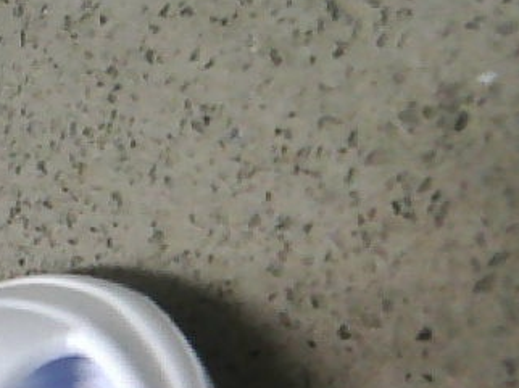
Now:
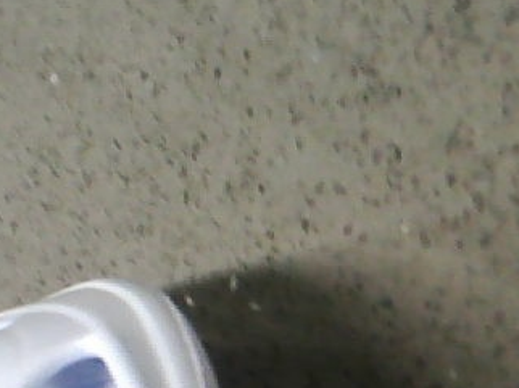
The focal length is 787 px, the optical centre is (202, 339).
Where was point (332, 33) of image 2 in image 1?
out of view
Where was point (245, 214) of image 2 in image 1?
[84, 47]
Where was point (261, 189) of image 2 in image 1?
[101, 14]
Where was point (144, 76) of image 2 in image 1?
out of view
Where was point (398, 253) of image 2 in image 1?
[247, 73]
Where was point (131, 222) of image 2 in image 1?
out of view
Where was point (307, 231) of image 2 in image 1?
[149, 58]
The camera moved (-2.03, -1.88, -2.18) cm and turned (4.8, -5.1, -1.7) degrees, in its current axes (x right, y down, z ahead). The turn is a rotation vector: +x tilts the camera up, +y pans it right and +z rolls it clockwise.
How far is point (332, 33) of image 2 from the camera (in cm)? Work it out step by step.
Match in image 1: out of view, so can't triangulate
Depth ≈ 20.1 cm
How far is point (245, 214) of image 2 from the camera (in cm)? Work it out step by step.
Match in image 1: (84, 47)
Lens distortion: small
With the camera's turn undone = (84, 47) rotated by (-4.8, 5.1, 1.7) degrees = (165, 120)
Disparity in y = 120 - 214 = -94 px
Pixels from centre = 120 - 339 = -219 px
Depth = (focal length × move down - pixels from centre × move ahead) / disparity = (787 × (-1.88) - (-219) × (-2.18)) / (-94) = (-1479.56 - 477.42) / (-94) = -1956.98 / (-94) = 20.8 cm
